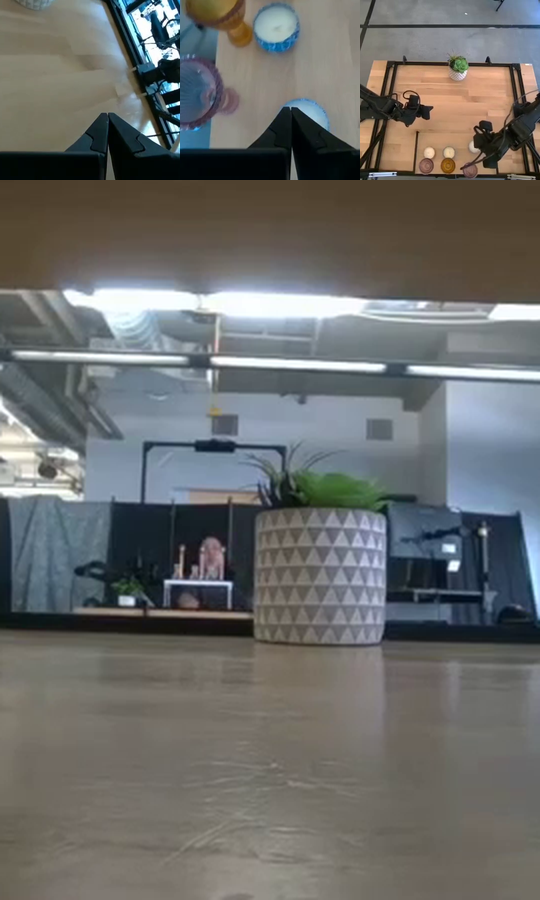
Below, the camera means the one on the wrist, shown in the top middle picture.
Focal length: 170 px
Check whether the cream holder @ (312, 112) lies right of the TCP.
yes
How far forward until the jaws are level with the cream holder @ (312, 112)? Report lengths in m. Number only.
0.07
